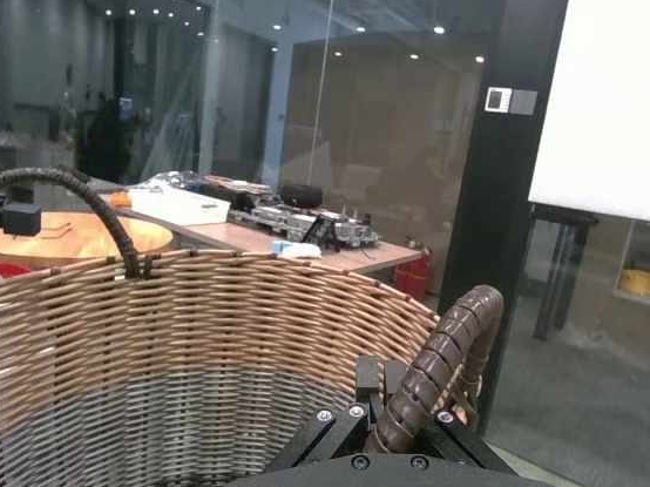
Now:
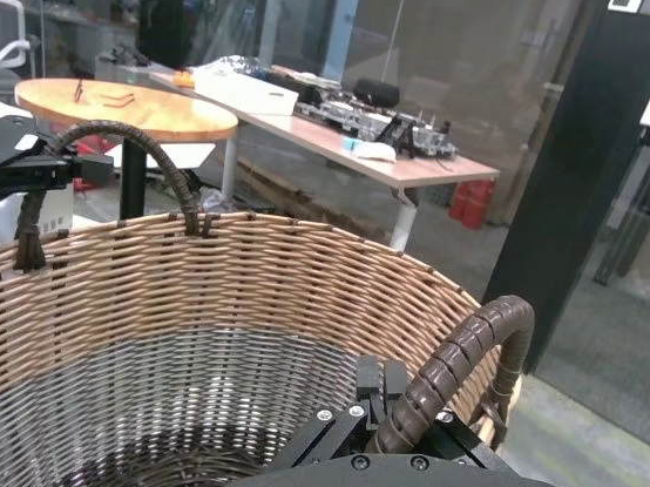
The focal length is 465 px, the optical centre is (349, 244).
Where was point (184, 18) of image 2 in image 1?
[121, 131]
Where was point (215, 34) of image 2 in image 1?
[153, 144]
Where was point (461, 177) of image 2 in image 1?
[387, 263]
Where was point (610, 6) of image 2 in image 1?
[486, 108]
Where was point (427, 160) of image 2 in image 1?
[352, 251]
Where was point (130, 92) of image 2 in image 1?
[68, 220]
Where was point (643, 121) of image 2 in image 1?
[530, 198]
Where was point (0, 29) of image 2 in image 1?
out of view
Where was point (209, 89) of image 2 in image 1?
[145, 207]
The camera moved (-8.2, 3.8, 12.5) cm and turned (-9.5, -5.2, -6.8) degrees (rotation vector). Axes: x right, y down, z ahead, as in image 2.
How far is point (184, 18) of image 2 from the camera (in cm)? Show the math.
In image 1: (121, 131)
Lens distortion: small
Corrected for the turn = (121, 131) rotated by (9.5, 5.2, 6.8) degrees = (179, 27)
Parallax in y = 27 - 18 = 9 px, too small to triangulate
Estimated depth ~ 324.7 cm
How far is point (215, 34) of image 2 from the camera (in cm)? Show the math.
In image 1: (153, 144)
Lens distortion: small
Corrected for the turn = (153, 144) rotated by (9.5, 5.2, 6.8) degrees = (210, 43)
Parallax in y = 43 - 34 = 9 px, too small to triangulate
Estimated depth ~ 305.3 cm
